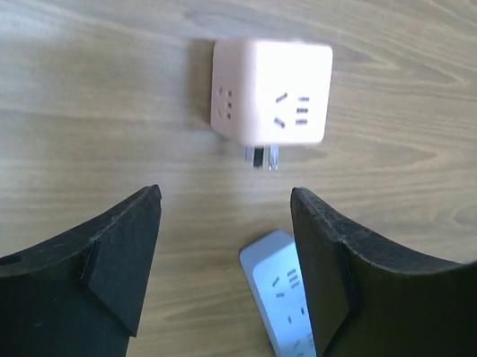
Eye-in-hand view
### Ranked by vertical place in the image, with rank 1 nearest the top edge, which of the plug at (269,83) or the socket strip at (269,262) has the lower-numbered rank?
The plug

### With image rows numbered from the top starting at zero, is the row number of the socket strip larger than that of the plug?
Yes

